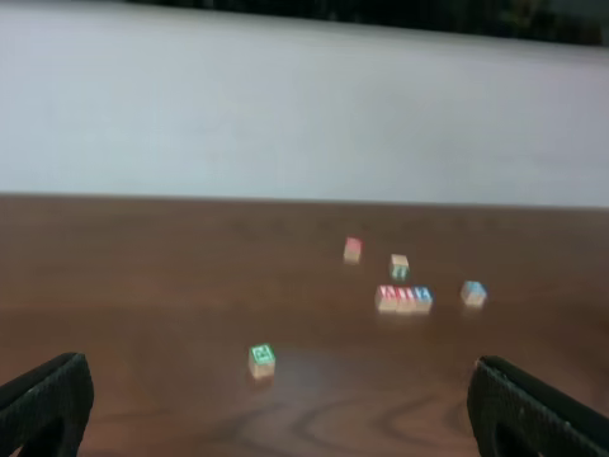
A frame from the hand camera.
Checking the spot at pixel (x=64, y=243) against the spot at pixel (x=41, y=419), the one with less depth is the spot at pixel (x=41, y=419).
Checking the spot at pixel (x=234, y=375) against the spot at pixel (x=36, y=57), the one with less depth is the spot at pixel (x=234, y=375).
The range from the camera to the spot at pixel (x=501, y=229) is 987 millimetres.
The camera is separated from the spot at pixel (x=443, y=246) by 896 millimetres.
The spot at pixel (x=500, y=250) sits 910 millimetres from the camera.
